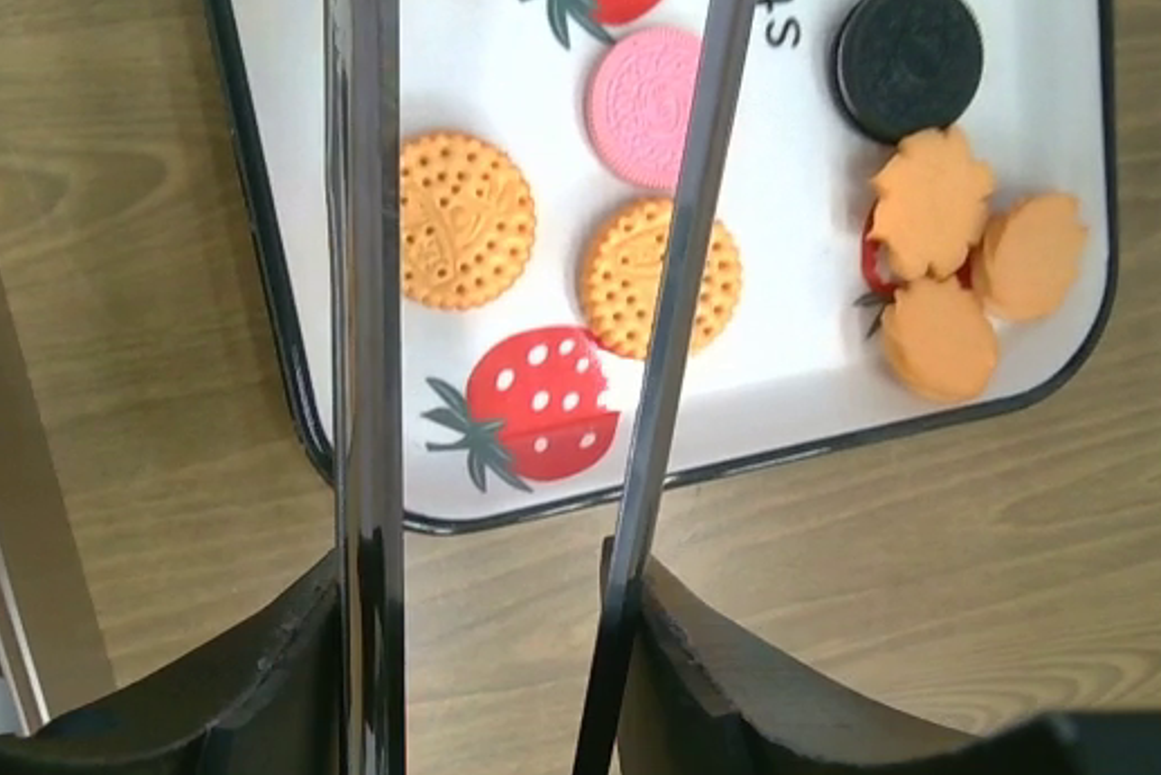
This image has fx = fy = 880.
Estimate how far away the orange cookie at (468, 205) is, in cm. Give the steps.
Real span ≈ 4.6 cm
Edges: (468, 135), (468, 308)
Span in pixels = 308 - 135 = 173 px
Distance from the camera = focal length * real span / span in pixels = 880 * 4.6 / 173 = 23.4 cm
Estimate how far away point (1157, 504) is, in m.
0.326
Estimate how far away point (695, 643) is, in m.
0.099
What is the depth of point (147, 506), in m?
0.249
